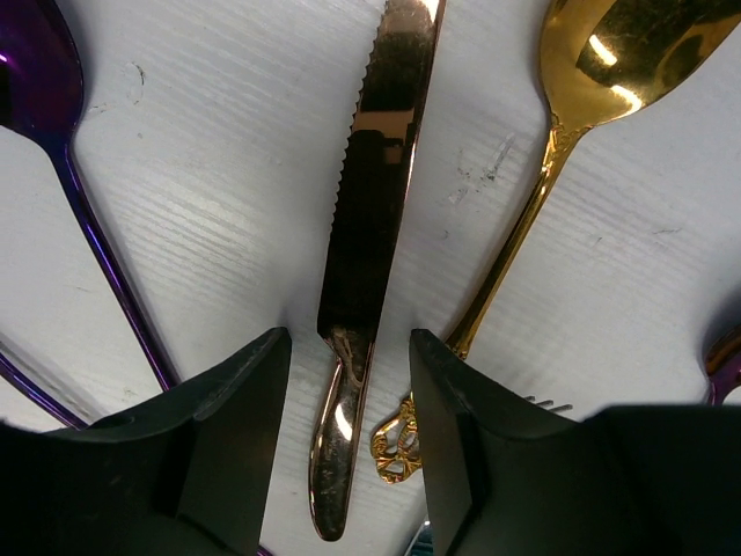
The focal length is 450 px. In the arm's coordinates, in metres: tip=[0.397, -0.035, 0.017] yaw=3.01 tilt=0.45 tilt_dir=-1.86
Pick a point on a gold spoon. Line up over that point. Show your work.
Gold spoon: pixel (544, 174)
Going straight down, the gripper lands at: (348, 336)
Error right in the image ≈ 0.055 m
Error up in the image ≈ 0.054 m
Image right, in the arm's axes = (cos(yaw), sin(yaw)) = (cos(3.01), sin(3.01)) = (-0.991, 0.131)
Image up, in the arm's axes = (-sin(yaw), cos(yaw)) = (-0.131, -0.991)
Move = error right × image right + error up × image up = 0.055 × (-0.991, 0.131) + 0.054 × (-0.131, -0.991) = (-0.062, -0.046) m
New position = tip + move = (0.397, -0.035) + (-0.062, -0.046) = (0.335, -0.081) m
Length of the move = √((-0.062)² + (-0.046)²) = 0.077 m
Lined up before moving (within 0.02 m)? 0.077 ≥ 0.02, so no
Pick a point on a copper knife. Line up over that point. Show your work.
Copper knife: pixel (371, 232)
Going straight down, the gripper lands at: (348, 336)
Error right in the image ≈ 0.007 m
Error up in the image ≈ 0.037 m
Image right, in the arm's axes = (cos(yaw), sin(yaw)) = (cos(3.01), sin(3.01)) = (-0.991, 0.131)
Image up, in the arm's axes = (-sin(yaw), cos(yaw)) = (-0.131, -0.991)
Move = error right × image right + error up × image up = 0.007 × (-0.991, 0.131) + 0.037 × (-0.131, -0.991) = (-0.012, -0.036) m
New position = tip + move = (0.397, -0.035) + (-0.012, -0.036) = (0.385, -0.071) m
Length of the move = √((-0.012)² + (-0.036)²) = 0.038 m
Lined up before moving (within 0.02 m)? 0.038 ≥ 0.02, so no
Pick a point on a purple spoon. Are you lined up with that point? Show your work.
Purple spoon: pixel (70, 174)
Going straight down, the gripper lands at: (348, 336)
Error right in the image ≈ -0.074 m
Error up in the image ≈ 0.055 m
Image right, in the arm's axes = (cos(yaw), sin(yaw)) = (cos(3.01), sin(3.01)) = (-0.991, 0.131)
Image up, in the arm's axes = (-sin(yaw), cos(yaw)) = (-0.131, -0.991)
Move = error right × image right + error up × image up = -0.074 × (-0.991, 0.131) + 0.055 × (-0.131, -0.991) = (0.066, -0.064) m
New position = tip + move = (0.397, -0.035) + (0.066, -0.064) = (0.463, -0.099) m
Length of the move = √(0.066² + (-0.064)²) = 0.092 m
Lined up (within 0.02 m)? 0.092 ≥ 0.02, so no
